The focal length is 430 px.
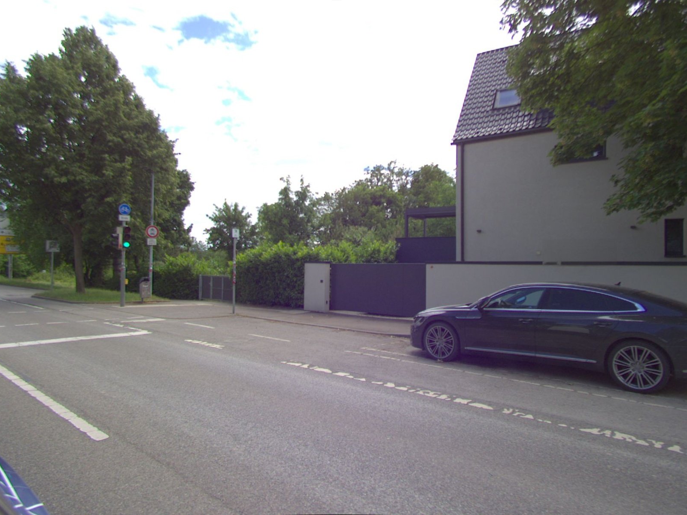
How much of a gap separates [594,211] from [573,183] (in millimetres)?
1106

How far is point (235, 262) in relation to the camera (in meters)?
22.0

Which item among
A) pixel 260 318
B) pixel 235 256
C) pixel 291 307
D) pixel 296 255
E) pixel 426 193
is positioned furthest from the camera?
pixel 426 193

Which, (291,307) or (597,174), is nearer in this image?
(597,174)

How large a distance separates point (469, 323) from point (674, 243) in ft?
36.7

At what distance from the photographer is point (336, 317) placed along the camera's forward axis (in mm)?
14171

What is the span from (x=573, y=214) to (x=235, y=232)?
37.5ft

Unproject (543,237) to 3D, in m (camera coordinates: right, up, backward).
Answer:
(6.84, 0.66, -14.76)

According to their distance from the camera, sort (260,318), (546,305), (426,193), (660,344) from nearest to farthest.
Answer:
(660,344) < (546,305) < (260,318) < (426,193)

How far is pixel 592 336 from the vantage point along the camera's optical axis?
19.4ft

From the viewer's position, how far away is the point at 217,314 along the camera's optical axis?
1451 cm

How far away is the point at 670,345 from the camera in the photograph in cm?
539

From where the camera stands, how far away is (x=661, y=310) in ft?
18.5

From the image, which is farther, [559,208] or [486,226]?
[486,226]

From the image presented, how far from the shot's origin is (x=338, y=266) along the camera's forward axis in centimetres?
1527

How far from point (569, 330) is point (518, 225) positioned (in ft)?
31.9

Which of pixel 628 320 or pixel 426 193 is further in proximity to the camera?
pixel 426 193

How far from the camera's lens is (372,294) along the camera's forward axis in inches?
562

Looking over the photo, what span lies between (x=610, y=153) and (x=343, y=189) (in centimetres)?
4687

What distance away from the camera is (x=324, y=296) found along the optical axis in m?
15.3

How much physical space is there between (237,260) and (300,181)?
25914mm

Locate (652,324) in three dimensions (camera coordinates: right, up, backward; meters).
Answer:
(3.94, -0.84, -5.52)

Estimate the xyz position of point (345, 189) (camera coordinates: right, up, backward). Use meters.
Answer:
(0.26, 9.40, -61.41)
